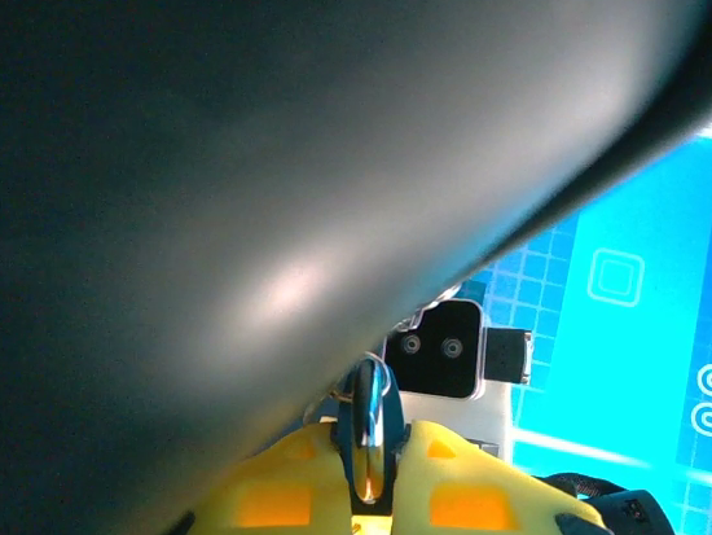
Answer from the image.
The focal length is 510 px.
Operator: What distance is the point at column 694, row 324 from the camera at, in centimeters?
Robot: 69.7 cm
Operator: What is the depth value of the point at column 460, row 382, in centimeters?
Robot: 20.7 cm
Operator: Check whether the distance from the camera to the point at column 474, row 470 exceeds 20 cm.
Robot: no
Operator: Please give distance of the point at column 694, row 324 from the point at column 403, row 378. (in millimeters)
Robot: 665 mm
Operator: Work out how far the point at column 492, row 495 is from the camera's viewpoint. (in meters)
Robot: 0.067 m
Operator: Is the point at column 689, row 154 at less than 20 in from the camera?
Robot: no
